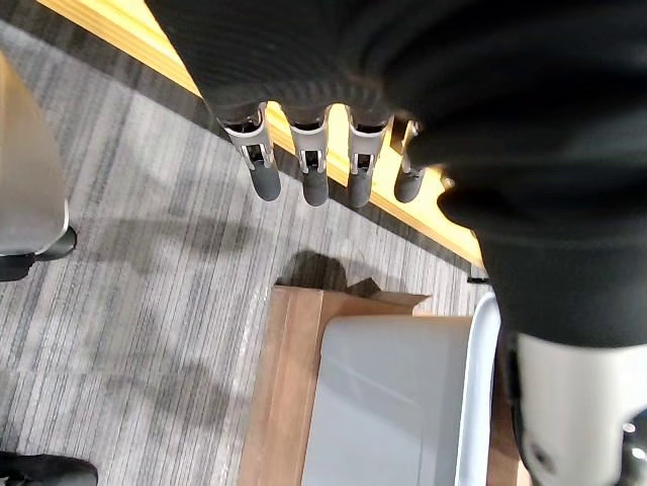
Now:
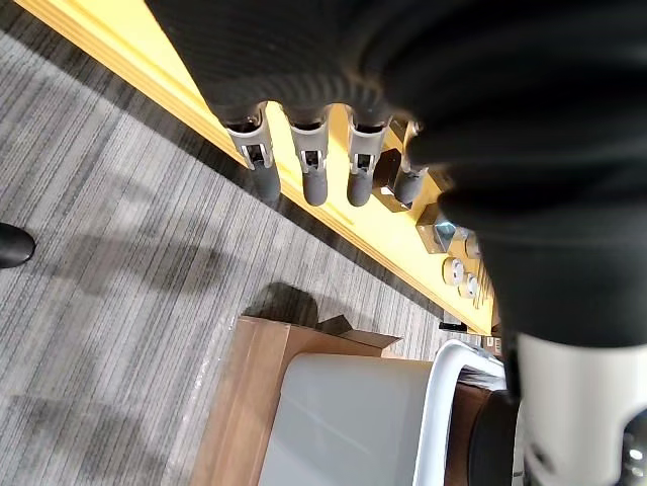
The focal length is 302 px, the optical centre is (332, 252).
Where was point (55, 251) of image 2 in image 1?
[95, 239]
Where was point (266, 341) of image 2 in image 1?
[301, 308]
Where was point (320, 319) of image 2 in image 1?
[349, 283]
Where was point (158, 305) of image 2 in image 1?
[196, 281]
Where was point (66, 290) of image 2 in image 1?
[111, 274]
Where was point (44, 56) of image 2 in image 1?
[49, 42]
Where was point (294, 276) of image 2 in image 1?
[320, 244]
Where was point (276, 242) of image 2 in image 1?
[299, 211]
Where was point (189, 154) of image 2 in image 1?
[204, 128]
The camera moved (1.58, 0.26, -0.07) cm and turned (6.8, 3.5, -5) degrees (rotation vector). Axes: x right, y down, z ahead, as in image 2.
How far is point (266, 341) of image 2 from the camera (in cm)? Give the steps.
Match in image 1: (301, 308)
Lens distortion: small
With the camera's turn undone = (301, 308) rotated by (-6.8, -3.5, 5) degrees = (274, 343)
Disparity in x = 274 - 266 = 8 px, too small to triangulate
Estimated depth ~ 55.2 cm
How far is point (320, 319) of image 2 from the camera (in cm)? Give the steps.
Match in image 1: (349, 283)
Lens distortion: small
With the camera's turn undone = (349, 283) rotated by (-6.8, -3.5, 5) degrees = (326, 320)
Disparity in x = 326 - 320 = 6 px, too small to triangulate
Estimated depth ~ 80.0 cm
